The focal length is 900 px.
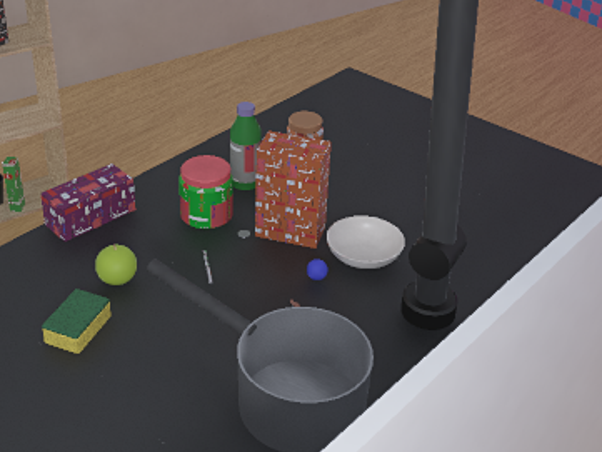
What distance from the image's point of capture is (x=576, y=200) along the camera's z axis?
161.7cm

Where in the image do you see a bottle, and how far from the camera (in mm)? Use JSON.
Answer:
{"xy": [244, 147], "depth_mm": 1548}

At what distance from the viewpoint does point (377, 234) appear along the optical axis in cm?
148.7

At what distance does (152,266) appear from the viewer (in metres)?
1.222

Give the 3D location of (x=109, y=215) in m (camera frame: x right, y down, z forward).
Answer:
(-0.322, -0.016, 1.497)

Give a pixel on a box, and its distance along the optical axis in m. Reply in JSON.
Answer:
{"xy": [292, 189], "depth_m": 1.416}

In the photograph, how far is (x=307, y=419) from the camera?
109.1cm

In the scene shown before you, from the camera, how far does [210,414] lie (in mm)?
1176

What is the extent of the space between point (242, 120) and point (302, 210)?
0.209 metres

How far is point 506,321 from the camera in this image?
86.6 centimetres

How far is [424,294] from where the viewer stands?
1.309 m

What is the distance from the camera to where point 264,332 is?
47.48 inches

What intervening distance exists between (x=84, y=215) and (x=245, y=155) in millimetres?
296

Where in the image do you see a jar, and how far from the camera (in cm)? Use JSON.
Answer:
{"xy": [205, 192], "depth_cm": 145.1}

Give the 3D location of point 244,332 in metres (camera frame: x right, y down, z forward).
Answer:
(-0.074, 0.137, 1.164)

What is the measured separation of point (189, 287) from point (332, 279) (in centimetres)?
28.5
